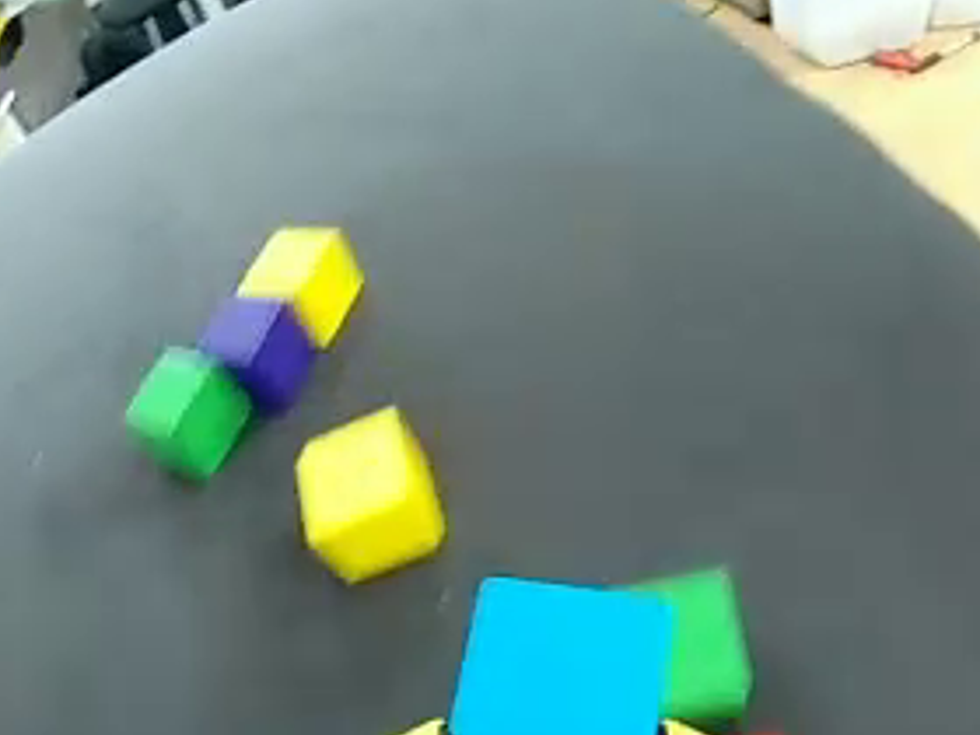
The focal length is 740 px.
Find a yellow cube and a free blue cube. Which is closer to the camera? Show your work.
Yellow cube: pixel (372, 523), depth ≈ 20.2 cm
Free blue cube: pixel (561, 680), depth ≈ 11.7 cm
Compare the depths: 11.7 < 20.2
Closer: free blue cube
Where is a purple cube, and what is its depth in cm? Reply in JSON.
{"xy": [257, 334], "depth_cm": 24.3}
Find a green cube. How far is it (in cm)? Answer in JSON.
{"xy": [187, 411], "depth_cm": 23.4}
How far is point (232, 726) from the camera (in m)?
0.20
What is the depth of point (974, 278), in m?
0.24
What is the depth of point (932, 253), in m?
0.25
